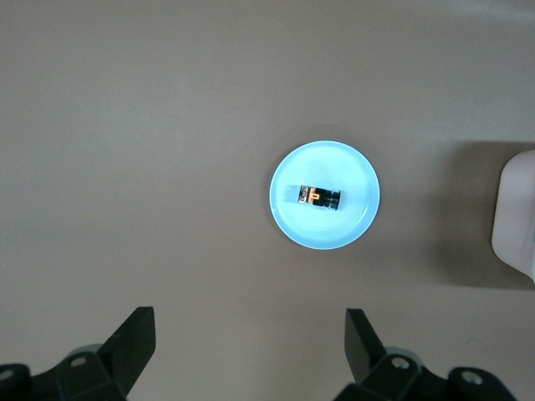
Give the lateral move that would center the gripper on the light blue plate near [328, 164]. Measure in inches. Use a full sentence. With respect to the gripper tips, the lateral displacement of the light blue plate near [328, 164] is 4.3 inches right.
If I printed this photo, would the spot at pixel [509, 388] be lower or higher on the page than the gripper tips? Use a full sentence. In the photo, the spot at pixel [509, 388] appears lower than the gripper tips.
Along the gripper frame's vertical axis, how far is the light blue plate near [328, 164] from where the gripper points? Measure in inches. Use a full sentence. The up/down offset of the light blue plate near [328, 164] from the tool axis, in the gripper's frame, is 3.7 inches up.
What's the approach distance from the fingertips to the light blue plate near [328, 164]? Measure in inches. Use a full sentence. Measured along the approach axis, the fingertips are short of the light blue plate near [328, 164] by 15.9 inches.
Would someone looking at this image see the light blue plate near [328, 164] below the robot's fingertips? No.
